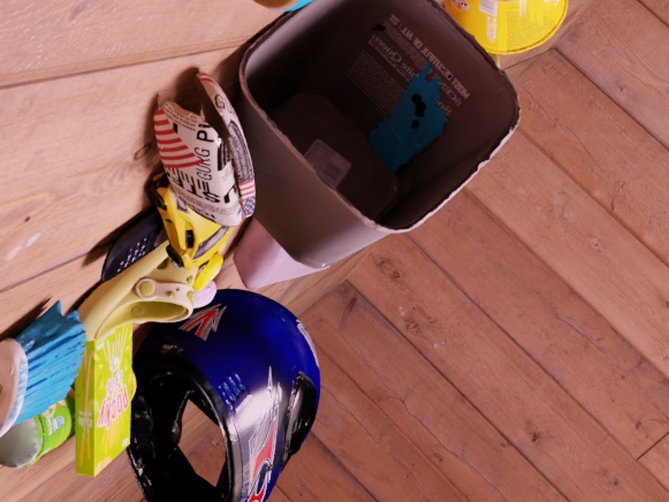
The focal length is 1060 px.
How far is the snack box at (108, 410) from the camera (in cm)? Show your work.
Opposite edges: (104, 334), (104, 468)
Physical span ~ 14.3 cm
Apparent span = 468 - 334 = 134 px
Depth = focal length * physical span / apparent span = 1060 * 14.3 / 134 = 113.1 cm
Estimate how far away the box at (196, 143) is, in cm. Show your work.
Opposite edges: (196, 73), (238, 226)
Physical span ~ 12.6 cm
Apparent span = sqrt((238 - 196)**2 + (226 - 73)**2) = 159 px
Depth = focal length * physical span / apparent span = 1060 * 12.6 / 159 = 84.0 cm
